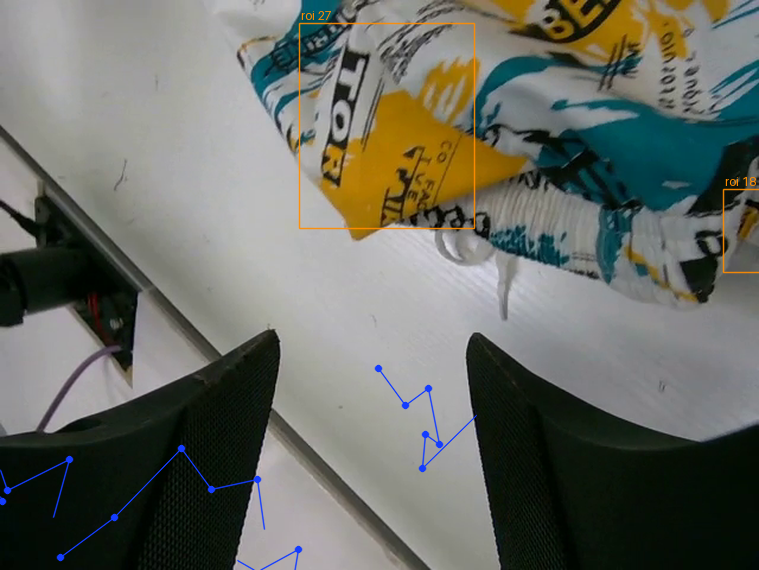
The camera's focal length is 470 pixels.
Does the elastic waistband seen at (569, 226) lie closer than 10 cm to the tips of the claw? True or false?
true
